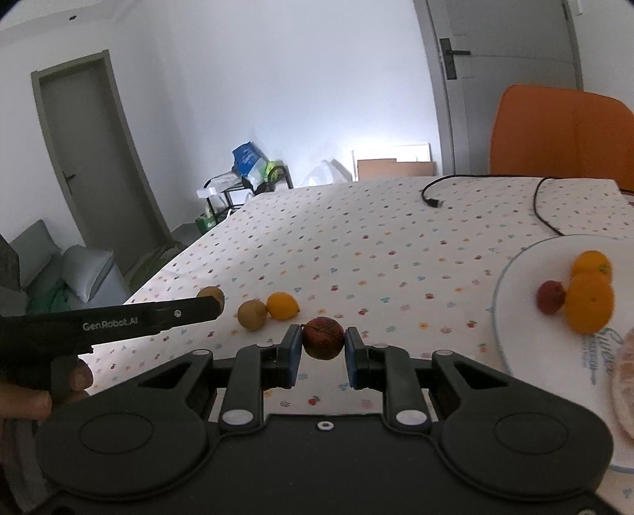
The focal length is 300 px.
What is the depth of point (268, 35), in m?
1.381
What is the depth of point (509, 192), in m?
0.356
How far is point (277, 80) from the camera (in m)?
1.550
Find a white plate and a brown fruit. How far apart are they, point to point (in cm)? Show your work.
White plate: pixel (542, 353), depth ≈ 14.8 cm
Brown fruit: pixel (322, 335), depth ≈ 12.5 cm
Gap across the image ≈ 14.5 cm
Depth gap = 14.8 - 12.5 = 2.3 cm
Straight-line distance = √(gap across the image² + depth gap²) = √(14.5² + 2.3²) = 14.7 cm
